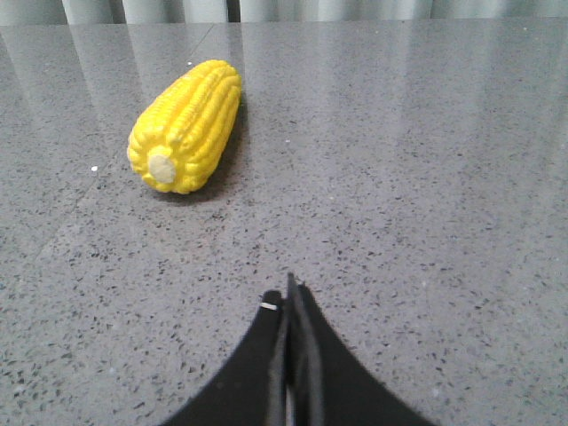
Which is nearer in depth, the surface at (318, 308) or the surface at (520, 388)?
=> The surface at (318, 308)
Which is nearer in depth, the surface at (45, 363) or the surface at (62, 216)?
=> The surface at (45, 363)
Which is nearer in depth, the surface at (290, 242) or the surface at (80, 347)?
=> The surface at (80, 347)
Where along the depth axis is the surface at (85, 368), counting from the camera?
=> About 16.4 cm
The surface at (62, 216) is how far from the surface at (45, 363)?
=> About 10.1 cm
